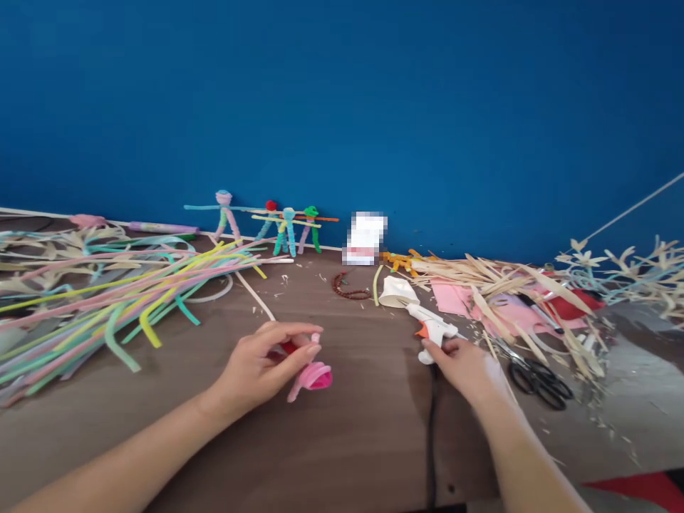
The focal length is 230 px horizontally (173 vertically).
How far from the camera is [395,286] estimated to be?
44.7 centimetres

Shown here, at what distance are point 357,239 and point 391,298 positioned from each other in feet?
0.624

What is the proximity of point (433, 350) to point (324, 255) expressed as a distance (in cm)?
32.9

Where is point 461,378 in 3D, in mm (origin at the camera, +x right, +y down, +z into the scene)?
(155, 210, 290)

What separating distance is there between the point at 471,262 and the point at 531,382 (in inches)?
13.10

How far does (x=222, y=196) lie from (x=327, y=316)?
1.104 feet

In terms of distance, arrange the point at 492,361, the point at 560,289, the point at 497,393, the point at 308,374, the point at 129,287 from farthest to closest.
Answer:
the point at 560,289 → the point at 129,287 → the point at 492,361 → the point at 497,393 → the point at 308,374

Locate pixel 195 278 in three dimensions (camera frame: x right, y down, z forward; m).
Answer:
(-0.224, 0.045, 0.380)

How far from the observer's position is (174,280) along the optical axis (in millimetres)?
365

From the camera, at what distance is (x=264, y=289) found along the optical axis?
0.424 meters

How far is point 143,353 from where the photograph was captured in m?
0.313

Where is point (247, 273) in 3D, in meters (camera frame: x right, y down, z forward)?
(-0.175, 0.042, 0.451)

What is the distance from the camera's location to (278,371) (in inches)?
8.65

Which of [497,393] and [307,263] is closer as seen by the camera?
[497,393]

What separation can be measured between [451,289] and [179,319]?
0.506 metres

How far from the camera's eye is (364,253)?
0.526m

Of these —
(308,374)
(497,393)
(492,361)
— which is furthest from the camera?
(492,361)

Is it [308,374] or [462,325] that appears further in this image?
[462,325]

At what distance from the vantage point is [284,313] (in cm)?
39.1

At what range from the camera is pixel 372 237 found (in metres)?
0.525

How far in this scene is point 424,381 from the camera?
334mm

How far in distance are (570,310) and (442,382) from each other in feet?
1.427

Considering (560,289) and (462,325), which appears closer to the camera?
(462,325)
